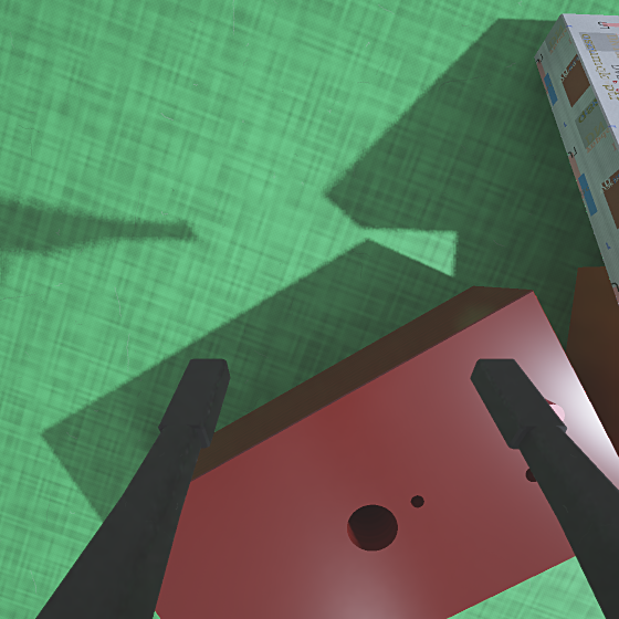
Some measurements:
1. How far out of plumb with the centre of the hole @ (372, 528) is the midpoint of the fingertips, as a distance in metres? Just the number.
0.089
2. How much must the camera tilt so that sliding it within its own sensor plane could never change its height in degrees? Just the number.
6
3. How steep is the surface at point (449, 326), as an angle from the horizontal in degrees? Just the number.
90
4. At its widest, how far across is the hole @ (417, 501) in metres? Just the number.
0.006
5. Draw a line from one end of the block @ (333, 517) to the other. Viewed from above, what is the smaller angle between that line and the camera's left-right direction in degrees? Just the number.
31
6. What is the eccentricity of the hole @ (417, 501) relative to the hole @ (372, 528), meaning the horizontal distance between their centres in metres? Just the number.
0.024
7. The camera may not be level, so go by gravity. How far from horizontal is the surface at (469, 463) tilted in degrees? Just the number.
0
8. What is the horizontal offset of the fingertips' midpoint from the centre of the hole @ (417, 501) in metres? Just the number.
0.082
